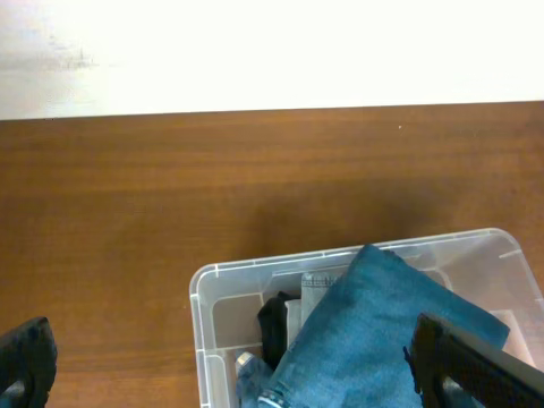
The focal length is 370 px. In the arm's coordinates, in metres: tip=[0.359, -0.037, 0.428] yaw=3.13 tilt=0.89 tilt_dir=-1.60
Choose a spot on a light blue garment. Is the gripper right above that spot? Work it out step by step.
Light blue garment: pixel (342, 368)
Going straight down, the gripper lands at: (225, 367)
Gap right in the picture ≈ 0.118 m
Gap up in the picture ≈ -0.003 m
Picture right, in the arm's axes = (cos(yaw), sin(yaw)) = (cos(3.13), sin(3.13)) = (-1.000, 0.012)
Picture up, in the arm's axes = (-sin(yaw), cos(yaw)) = (-0.012, -1.000)
Move = gap right · picture right + gap up · picture up = 0.118 · (-1.000, 0.012) + (-0.003) · (-0.012, -1.000) = (-0.118, 0.004) m
Target = tip + move = (0.359, -0.037) + (-0.118, 0.004) = (0.241, -0.033) m
Length of the move = √((-0.118)² + 0.004²) = 0.118 m
Lined up (within 0.02 m)? 0.118 ≥ 0.02, so no
